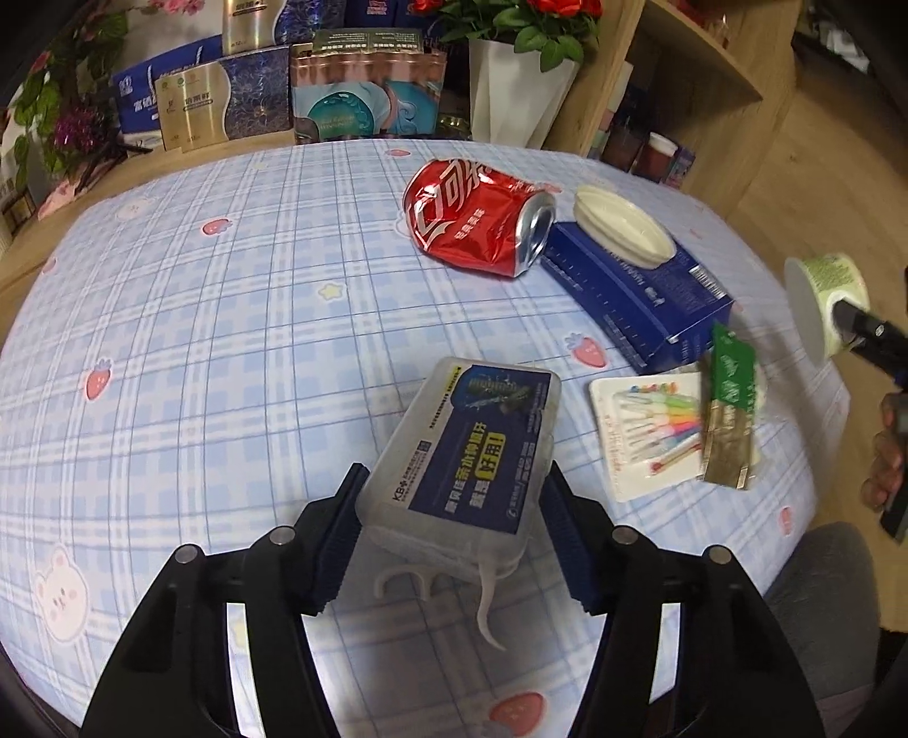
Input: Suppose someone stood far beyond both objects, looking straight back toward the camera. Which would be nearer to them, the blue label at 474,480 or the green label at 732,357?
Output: The green label
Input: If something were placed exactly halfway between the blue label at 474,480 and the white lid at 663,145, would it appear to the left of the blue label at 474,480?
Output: No
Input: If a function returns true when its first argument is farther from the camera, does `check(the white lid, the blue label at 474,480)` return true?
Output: Yes
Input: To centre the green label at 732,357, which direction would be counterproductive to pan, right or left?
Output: Left
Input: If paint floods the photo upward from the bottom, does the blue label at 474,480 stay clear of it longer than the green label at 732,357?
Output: No
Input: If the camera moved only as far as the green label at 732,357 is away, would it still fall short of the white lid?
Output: Yes
